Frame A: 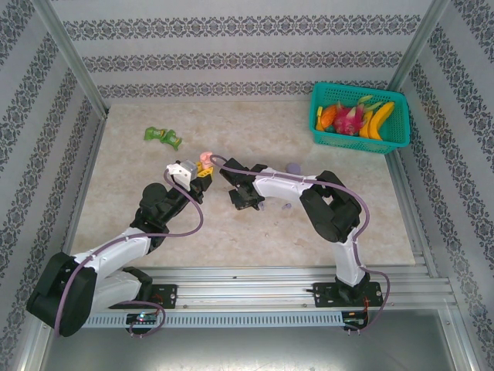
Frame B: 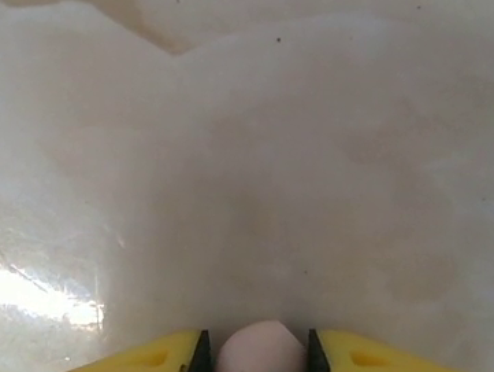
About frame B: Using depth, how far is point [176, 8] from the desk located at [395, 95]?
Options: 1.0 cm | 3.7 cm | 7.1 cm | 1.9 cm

3.7 cm

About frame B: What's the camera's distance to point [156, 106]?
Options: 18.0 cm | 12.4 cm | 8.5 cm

8.5 cm

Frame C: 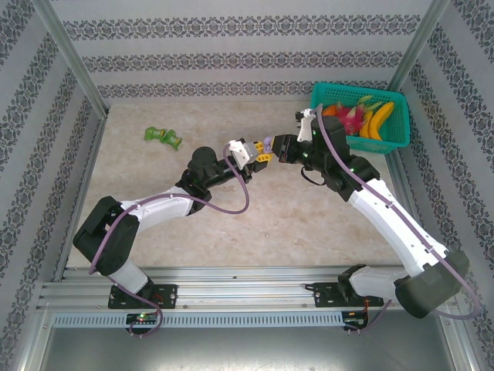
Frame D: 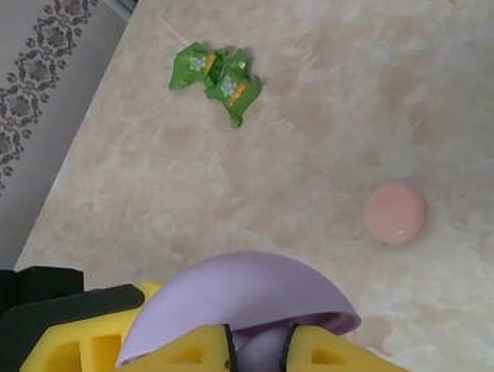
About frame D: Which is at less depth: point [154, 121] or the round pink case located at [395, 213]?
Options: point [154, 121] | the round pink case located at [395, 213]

the round pink case located at [395, 213]

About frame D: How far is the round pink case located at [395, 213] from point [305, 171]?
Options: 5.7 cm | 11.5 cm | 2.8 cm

11.5 cm

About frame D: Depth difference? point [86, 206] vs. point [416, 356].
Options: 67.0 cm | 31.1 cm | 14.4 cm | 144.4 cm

31.1 cm

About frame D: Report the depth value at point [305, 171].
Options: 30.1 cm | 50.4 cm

50.4 cm

